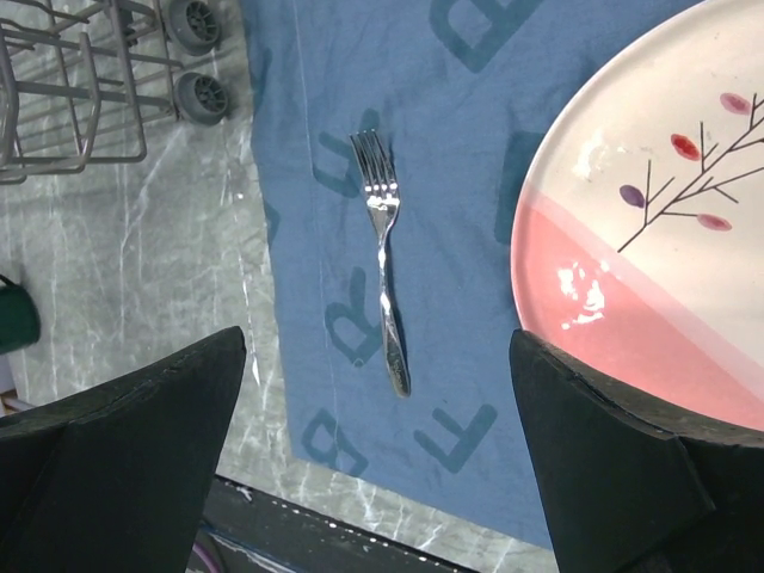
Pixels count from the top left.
### Would turning the camera to the left make the pink-and-cream plate @ (638, 235) drift toward the edge of the frame?
a. no
b. yes
b

### Does the pink-and-cream plate @ (638, 235) come after or before the image centre in a right-to-left scan?
a. before
b. after
a

